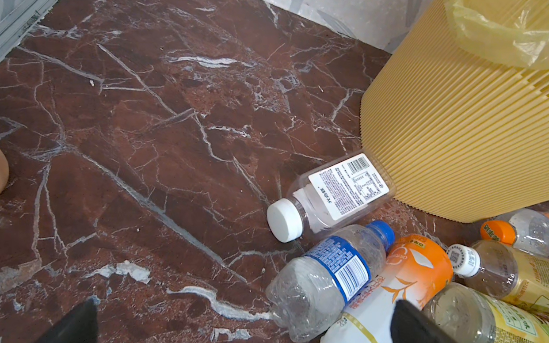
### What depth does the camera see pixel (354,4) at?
54.7 centimetres

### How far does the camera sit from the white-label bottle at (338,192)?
34.4 centimetres

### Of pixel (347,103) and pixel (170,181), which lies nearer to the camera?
pixel (170,181)

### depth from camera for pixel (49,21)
34.5 centimetres

